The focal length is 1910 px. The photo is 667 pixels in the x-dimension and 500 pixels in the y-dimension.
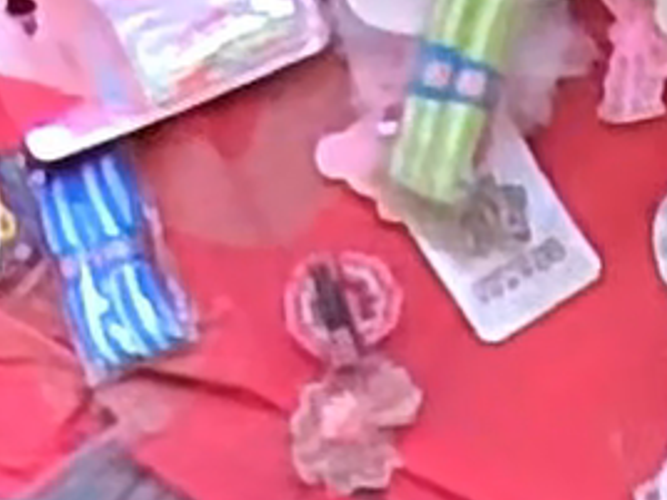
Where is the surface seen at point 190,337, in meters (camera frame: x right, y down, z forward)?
(-0.044, 0.027, 0.591)

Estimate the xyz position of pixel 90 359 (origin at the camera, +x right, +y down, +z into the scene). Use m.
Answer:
(-0.074, 0.034, 0.595)

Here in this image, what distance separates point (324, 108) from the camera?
61.8 cm

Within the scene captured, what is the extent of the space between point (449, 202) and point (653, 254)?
7.1 cm

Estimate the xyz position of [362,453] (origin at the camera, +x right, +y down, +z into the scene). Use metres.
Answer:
(0.009, 0.062, 0.581)

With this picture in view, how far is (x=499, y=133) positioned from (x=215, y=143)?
0.090 meters

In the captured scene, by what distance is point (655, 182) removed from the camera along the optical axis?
0.601m

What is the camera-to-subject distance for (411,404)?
58.0 cm

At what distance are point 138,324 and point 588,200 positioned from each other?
146 millimetres

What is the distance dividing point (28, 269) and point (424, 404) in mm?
129

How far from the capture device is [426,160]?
0.584 m

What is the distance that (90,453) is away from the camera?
59.4cm

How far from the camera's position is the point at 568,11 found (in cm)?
60.1

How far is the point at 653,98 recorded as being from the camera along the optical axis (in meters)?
0.597

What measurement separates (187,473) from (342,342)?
0.062 meters

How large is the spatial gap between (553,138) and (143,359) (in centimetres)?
14.6

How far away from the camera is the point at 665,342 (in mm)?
593

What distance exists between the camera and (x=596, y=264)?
23.58 inches
